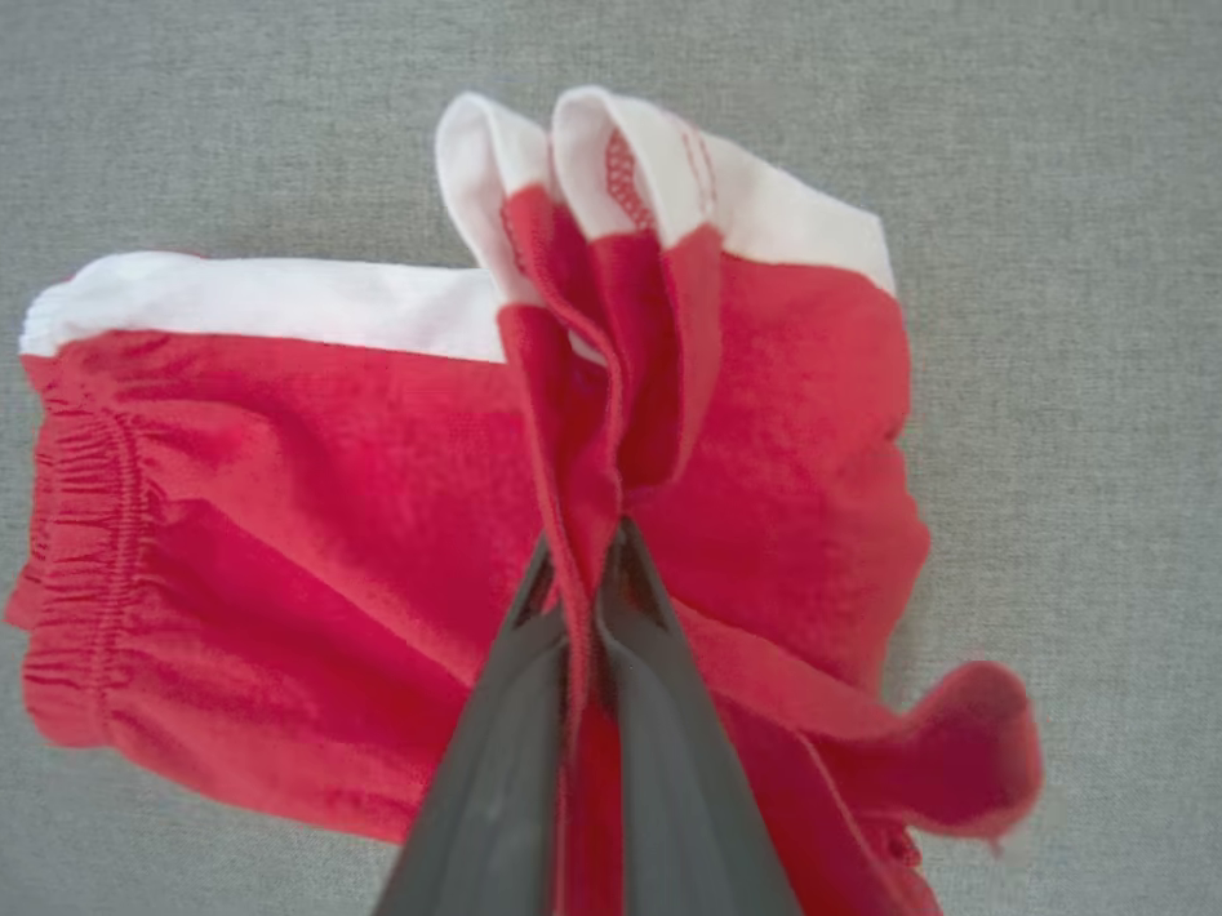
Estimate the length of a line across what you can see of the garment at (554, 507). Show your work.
Actual span ≈ 21.6 cm
Endpoints: (35, 507), (914, 507)
Apparent span = 914 − 35 = 879 px
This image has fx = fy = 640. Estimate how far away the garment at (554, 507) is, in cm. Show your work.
Distance from the camera = focal length × actual span ÷ apparent span = 640 × 21.6 ÷ 879 = 15.7 cm
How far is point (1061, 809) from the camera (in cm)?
16.7
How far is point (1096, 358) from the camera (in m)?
0.156
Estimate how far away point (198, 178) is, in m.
0.167
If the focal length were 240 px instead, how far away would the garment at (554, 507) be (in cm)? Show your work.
Distance from the camera = focal length × actual span ÷ apparent span = 240 × 21.6 ÷ 879 = 5.9 cm
